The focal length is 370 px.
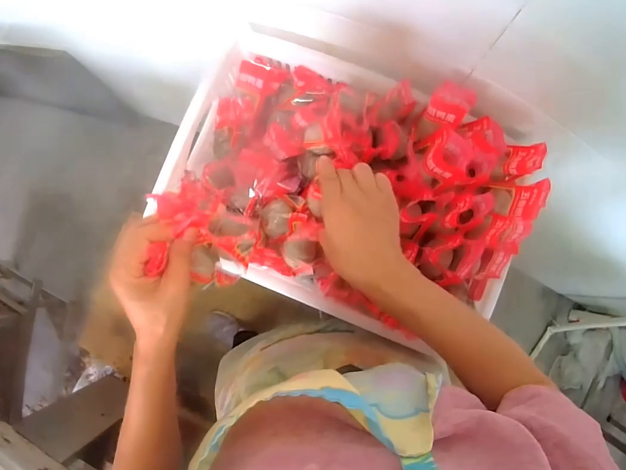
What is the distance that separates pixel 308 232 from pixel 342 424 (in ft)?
0.76

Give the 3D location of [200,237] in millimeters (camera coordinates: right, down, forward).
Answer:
(-97, 2, 310)

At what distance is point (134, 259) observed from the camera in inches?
10.71

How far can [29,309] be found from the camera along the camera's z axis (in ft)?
2.69

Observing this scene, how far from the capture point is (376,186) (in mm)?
357

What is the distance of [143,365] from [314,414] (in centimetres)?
15.7

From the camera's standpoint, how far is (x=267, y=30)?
0.47 metres

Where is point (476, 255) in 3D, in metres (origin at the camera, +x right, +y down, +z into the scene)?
(0.198, 0.022, 0.413)

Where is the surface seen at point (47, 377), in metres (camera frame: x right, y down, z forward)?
(-1.113, 0.608, 1.182)

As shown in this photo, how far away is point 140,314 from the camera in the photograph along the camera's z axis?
0.912 ft

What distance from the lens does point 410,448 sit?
19.7 centimetres

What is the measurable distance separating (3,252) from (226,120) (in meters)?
1.51

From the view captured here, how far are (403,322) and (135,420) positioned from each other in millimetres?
265

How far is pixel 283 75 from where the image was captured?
511mm

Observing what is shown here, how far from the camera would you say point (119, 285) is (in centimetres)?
26.8

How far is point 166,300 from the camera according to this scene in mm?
284

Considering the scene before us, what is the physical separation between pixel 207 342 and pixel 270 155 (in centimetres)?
83.9
